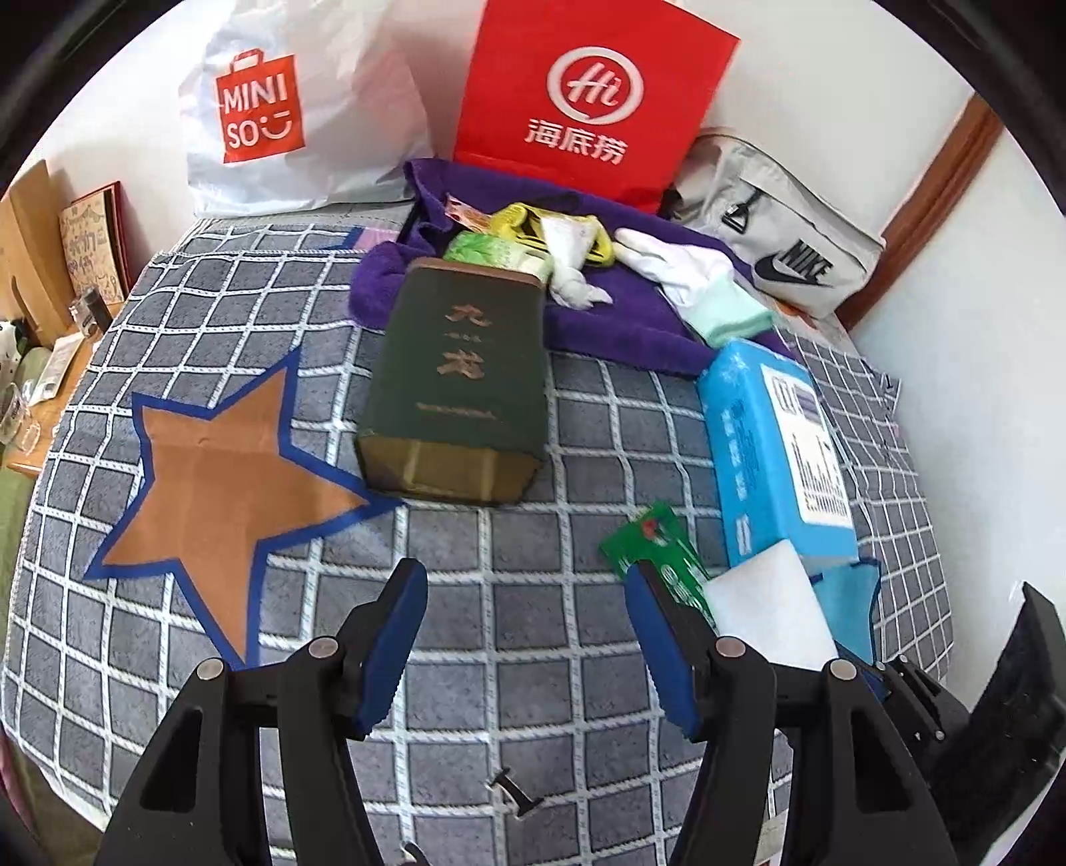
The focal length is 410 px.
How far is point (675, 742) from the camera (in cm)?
17.4
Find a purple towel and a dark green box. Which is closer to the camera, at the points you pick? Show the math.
Purple towel: at (599, 320), depth ≈ 25.2 cm
Dark green box: at (460, 380), depth ≈ 16.9 cm
Depths: 16.9 < 25.2
Closer to the camera: dark green box
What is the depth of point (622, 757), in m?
0.166
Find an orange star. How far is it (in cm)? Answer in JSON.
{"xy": [220, 493], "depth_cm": 17.3}
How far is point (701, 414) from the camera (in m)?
0.287
